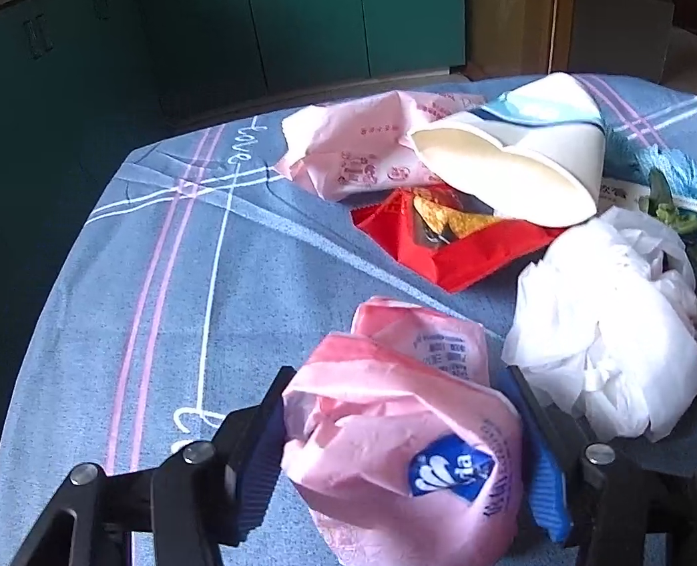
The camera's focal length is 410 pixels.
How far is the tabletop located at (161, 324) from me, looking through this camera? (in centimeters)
~19.4 centimeters.
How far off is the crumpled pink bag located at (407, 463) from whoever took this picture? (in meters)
~0.082 meters.
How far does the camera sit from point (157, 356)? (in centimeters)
~18.0 centimeters.
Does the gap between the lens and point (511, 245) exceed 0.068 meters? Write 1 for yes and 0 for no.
1
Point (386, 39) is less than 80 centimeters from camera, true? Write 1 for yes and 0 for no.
0
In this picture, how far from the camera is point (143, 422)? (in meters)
~0.157 meters.
